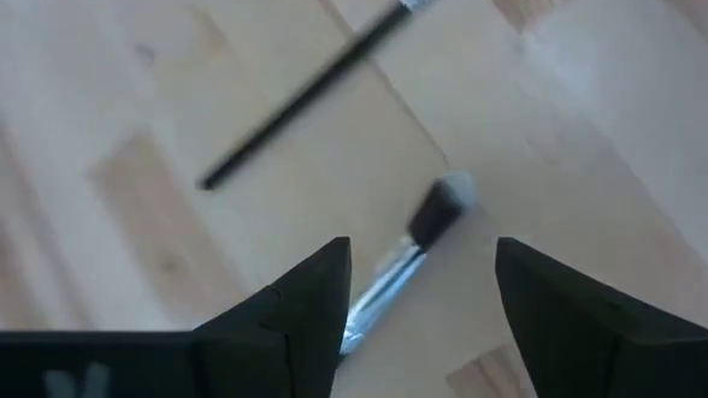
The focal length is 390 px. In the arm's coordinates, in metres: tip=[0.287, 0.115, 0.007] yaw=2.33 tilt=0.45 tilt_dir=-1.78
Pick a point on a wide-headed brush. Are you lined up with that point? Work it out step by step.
Wide-headed brush: pixel (424, 215)
Where the gripper would land: (437, 237)
Gap right in the picture ≈ -0.004 m
Gap up in the picture ≈ 0.007 m
Picture right, in the arm's axes = (cos(yaw), sin(yaw)) = (cos(2.33), sin(2.33)) = (-0.688, 0.725)
Picture up, in the arm's axes = (-sin(yaw), cos(yaw)) = (-0.725, -0.688)
Move = gap right × picture right + gap up × picture up = -0.004 × (-0.688, 0.725) + 0.007 × (-0.725, -0.688) = (-0.002, -0.008) m
Target = tip + move = (0.287, 0.115) + (-0.002, -0.008) = (0.285, 0.107) m
Distance to move = √((-0.002)² + (-0.008)²) = 0.008 m
Lined up (within 0.02 m)? 0.008 < 0.02, so yes
